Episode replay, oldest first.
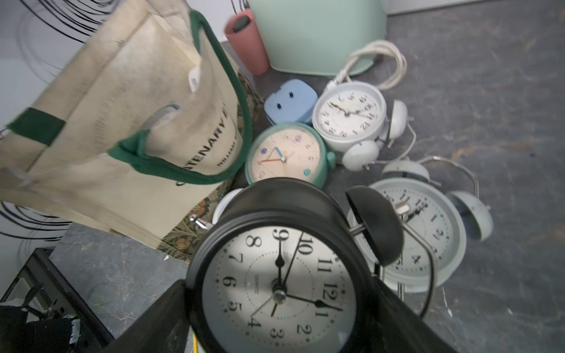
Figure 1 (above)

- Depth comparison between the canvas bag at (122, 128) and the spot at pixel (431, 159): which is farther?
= canvas bag at (122, 128)
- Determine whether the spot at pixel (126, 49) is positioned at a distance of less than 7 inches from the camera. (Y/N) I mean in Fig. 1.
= N
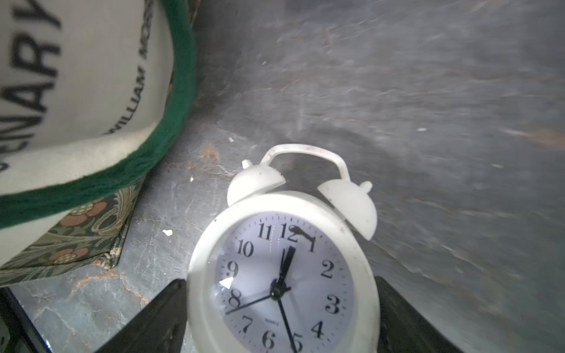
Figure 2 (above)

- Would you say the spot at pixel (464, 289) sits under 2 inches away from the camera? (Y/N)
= N
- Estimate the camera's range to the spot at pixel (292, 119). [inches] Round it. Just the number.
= 7
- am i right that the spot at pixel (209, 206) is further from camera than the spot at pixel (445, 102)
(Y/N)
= Y
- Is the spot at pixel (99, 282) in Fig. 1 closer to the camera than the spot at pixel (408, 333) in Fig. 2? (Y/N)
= N
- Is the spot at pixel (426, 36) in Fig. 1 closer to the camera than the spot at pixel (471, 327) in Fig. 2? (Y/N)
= N
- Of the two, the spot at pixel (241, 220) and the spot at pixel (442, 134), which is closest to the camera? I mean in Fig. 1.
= spot at pixel (241, 220)
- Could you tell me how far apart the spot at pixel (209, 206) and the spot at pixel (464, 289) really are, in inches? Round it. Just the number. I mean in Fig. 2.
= 8
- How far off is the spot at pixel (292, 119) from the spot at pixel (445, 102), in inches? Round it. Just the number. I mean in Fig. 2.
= 4
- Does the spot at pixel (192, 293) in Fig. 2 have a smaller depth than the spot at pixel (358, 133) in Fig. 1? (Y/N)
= Y
